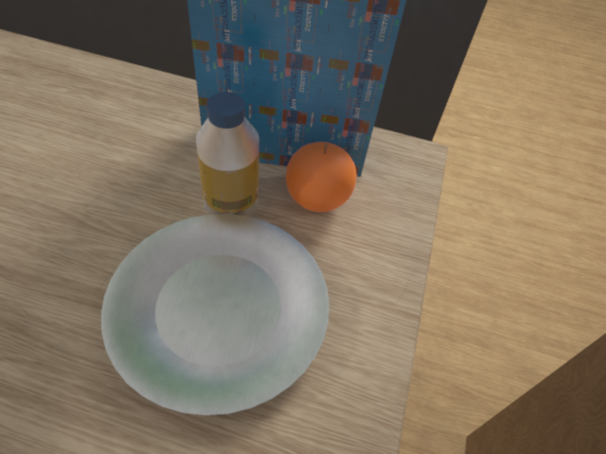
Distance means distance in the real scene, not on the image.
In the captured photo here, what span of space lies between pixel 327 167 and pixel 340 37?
0.364ft

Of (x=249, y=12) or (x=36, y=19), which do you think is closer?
(x=249, y=12)

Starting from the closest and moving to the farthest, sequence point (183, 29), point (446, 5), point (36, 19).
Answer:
1. point (446, 5)
2. point (183, 29)
3. point (36, 19)

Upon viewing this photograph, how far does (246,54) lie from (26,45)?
36.9 cm

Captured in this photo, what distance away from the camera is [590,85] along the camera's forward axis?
229.0 centimetres

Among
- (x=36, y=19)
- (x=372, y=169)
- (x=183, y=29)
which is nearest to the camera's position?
(x=372, y=169)

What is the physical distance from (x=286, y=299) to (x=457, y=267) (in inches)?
50.43

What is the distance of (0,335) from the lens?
14.97 inches

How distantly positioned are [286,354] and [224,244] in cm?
12.0

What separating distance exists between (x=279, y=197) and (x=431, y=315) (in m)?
1.098

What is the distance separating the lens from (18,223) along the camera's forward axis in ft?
1.463

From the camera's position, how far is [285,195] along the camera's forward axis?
19.46 inches

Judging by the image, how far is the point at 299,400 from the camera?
36.9 cm

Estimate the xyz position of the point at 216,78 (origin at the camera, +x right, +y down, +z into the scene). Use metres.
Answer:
(-0.079, -0.136, 0.439)

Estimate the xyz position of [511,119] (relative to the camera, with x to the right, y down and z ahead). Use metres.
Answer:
(0.903, -0.465, 2.081)

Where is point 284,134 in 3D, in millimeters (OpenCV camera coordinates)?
(-19, -93, 483)

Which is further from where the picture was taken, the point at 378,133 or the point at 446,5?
the point at 446,5

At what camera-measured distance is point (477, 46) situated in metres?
2.417

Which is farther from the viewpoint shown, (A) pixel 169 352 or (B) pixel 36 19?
(B) pixel 36 19

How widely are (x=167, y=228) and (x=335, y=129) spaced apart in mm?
186

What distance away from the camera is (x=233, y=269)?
43.1 cm

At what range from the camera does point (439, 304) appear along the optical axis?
1490mm

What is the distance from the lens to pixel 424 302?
1490 millimetres
